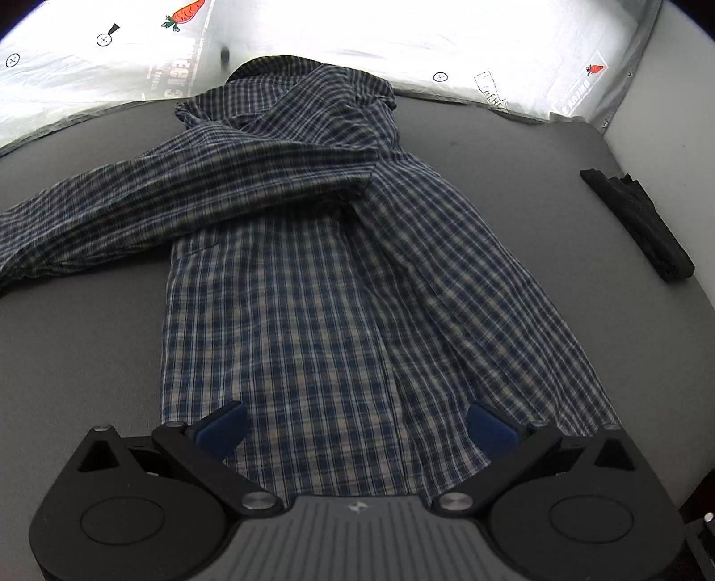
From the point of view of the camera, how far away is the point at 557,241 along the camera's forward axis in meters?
0.34

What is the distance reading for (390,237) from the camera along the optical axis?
236 millimetres

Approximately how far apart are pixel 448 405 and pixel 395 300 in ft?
0.27

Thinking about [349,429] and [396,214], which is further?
[396,214]

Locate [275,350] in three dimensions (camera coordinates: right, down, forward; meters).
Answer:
(-0.044, 0.014, 0.181)

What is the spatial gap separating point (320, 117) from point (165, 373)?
0.25 m

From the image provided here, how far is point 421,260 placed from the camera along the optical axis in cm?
23.1

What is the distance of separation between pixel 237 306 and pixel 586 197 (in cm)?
57.4

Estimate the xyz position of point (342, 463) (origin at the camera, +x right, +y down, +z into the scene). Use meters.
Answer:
(-0.006, 0.070, 0.159)

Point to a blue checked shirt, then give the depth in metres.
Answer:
(304, 277), 0.216 metres

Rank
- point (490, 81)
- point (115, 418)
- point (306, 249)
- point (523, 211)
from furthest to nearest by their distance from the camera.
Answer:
point (490, 81) → point (523, 211) → point (306, 249) → point (115, 418)

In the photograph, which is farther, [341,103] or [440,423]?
[341,103]

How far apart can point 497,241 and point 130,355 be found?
28.8cm

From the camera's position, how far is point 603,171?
0.52 metres

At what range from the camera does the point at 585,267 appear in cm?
33.2

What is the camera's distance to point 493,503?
6.1 centimetres

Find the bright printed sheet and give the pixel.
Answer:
(90, 72)

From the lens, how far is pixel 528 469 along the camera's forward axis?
0.232 ft

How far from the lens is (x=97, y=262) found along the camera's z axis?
0.20 meters
